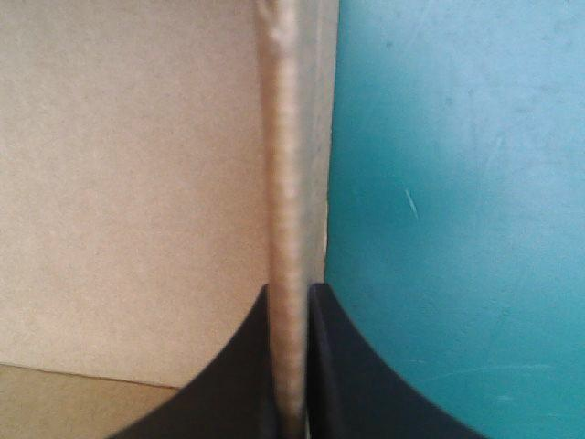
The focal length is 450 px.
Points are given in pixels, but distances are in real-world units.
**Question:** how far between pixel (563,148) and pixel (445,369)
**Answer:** I get 9.3 cm.

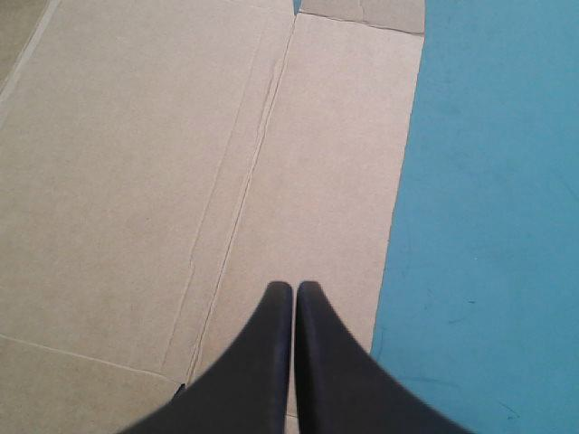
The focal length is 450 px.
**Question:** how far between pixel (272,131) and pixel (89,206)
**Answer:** I get 13.2 cm.

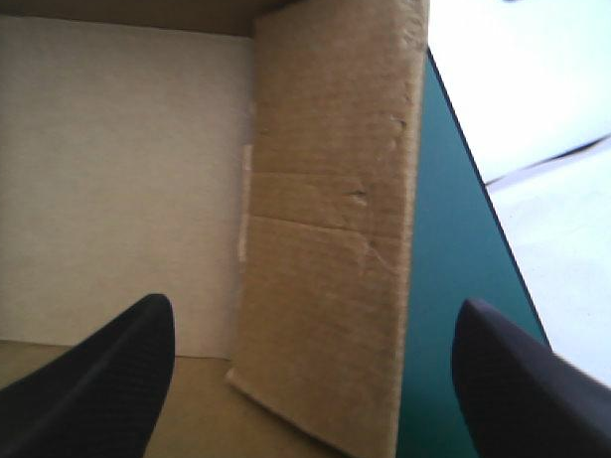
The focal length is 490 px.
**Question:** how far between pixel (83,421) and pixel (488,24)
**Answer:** I get 30.8 cm.

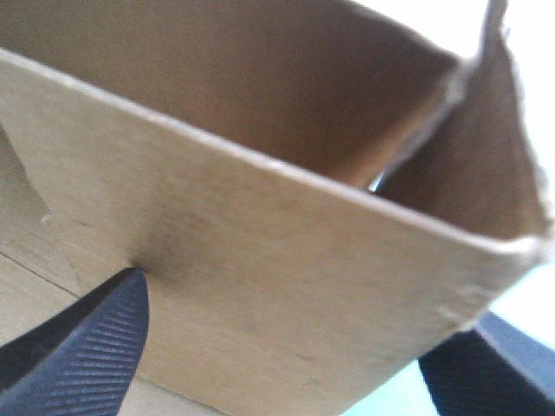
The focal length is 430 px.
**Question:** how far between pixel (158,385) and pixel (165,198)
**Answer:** I get 15.7 cm.

